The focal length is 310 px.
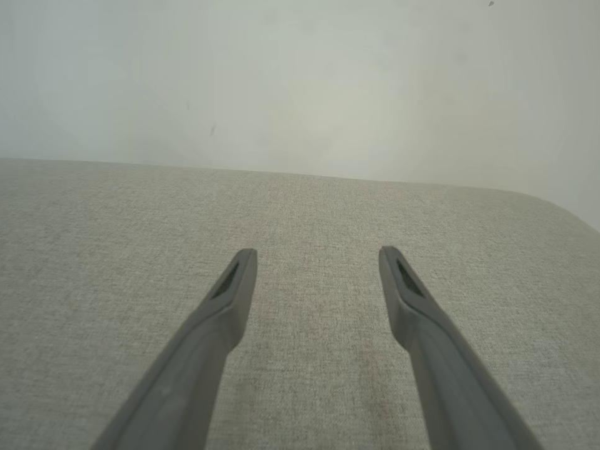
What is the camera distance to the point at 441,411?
57 millimetres

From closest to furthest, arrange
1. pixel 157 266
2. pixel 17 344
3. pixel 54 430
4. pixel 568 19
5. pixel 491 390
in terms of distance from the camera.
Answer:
pixel 491 390, pixel 54 430, pixel 17 344, pixel 157 266, pixel 568 19

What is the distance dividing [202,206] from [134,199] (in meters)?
0.057

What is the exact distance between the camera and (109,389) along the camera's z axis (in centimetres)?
12.6

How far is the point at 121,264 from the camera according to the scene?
189 millimetres

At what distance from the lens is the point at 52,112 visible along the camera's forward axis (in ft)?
1.622

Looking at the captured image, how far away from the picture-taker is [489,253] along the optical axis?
0.224 m

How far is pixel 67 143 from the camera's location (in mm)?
517

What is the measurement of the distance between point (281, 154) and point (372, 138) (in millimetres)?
145

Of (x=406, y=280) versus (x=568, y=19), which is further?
(x=568, y=19)

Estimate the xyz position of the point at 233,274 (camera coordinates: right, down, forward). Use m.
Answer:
(-0.021, 0.015, 0.096)

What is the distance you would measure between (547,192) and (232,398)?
1.985 ft

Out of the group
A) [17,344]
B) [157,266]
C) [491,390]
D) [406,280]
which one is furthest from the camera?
[157,266]

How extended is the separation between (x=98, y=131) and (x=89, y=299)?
0.434 metres

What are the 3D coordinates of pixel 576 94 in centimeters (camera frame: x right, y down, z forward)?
(40.9, -19.7, 42.0)

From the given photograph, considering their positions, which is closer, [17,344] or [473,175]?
[17,344]

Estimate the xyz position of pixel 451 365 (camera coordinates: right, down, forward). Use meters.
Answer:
(0.033, 0.031, 0.062)

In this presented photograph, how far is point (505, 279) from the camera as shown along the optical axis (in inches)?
7.78

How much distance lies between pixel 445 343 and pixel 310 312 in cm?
10.2

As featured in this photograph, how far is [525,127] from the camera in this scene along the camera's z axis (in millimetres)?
450

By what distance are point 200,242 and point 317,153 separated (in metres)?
0.326

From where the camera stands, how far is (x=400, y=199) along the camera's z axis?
11.91 inches

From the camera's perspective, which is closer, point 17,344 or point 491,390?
point 491,390
